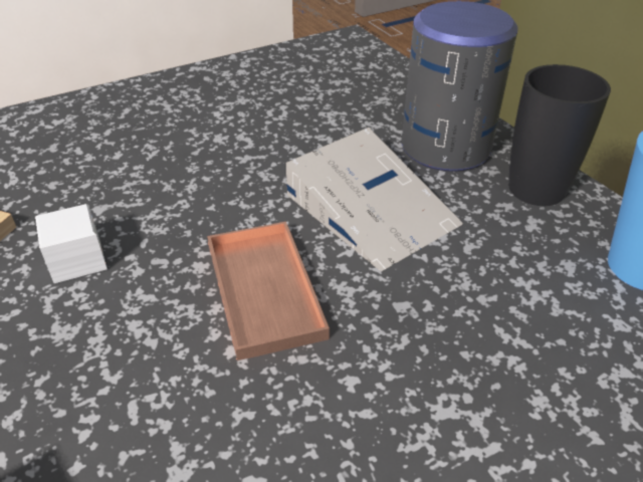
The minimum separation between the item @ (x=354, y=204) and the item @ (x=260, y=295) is 26 millimeters.
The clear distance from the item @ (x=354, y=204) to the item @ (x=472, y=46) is 25 millimeters.
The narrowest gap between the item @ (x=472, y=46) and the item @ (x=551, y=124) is 18 millimeters.
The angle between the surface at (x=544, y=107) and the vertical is 0 degrees.
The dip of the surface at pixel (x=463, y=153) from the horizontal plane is 90 degrees.
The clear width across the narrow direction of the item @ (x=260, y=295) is 51 millimeters.
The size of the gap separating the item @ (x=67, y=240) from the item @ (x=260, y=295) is 68 millimeters.
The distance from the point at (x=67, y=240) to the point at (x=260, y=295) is 123 millimeters.
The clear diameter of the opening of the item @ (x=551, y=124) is 51 millimeters.
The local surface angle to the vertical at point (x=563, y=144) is 3 degrees.
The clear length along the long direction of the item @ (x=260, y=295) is 97 millimeters.
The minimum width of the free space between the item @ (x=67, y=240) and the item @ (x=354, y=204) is 138 millimeters.
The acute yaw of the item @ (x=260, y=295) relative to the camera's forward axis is 17 degrees.
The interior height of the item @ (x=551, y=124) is 84 millimeters.
